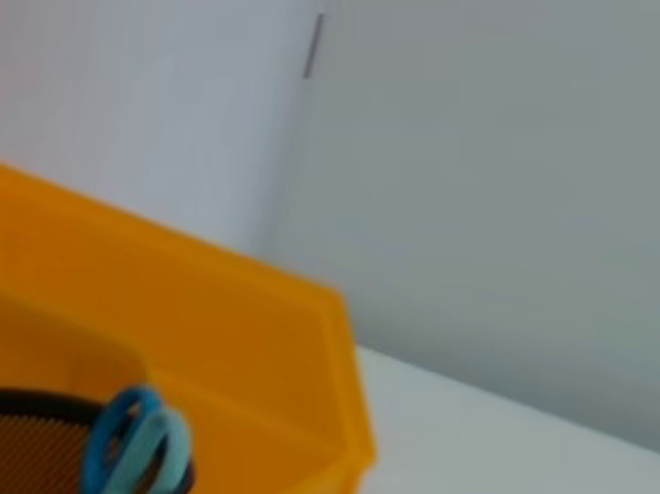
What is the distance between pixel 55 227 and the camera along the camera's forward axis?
584 millimetres

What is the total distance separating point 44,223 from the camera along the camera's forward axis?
0.586m

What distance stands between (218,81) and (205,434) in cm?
29.8

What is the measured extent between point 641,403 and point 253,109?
0.313m

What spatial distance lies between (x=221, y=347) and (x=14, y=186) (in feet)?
0.395

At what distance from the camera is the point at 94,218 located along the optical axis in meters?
0.577

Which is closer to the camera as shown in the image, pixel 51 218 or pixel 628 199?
pixel 51 218

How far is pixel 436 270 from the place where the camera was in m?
0.887

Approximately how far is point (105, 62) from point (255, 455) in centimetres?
24.0

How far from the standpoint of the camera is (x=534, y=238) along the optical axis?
2.818 ft

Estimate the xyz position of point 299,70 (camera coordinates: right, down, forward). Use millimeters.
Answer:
(-20, -116, 888)

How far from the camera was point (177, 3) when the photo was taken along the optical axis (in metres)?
0.726

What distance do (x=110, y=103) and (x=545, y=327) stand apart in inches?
12.91

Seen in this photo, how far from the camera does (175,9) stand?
0.727 m

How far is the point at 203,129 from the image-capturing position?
0.799m

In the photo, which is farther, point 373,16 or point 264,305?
point 373,16

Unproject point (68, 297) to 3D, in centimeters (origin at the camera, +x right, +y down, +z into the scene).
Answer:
(-11.1, 2.2, 58.2)

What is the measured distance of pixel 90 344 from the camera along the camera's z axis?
426mm

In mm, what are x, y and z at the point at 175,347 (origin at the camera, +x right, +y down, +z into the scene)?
(-64, 42, 561)

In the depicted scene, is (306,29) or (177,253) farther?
(306,29)

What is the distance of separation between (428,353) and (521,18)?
0.231 metres
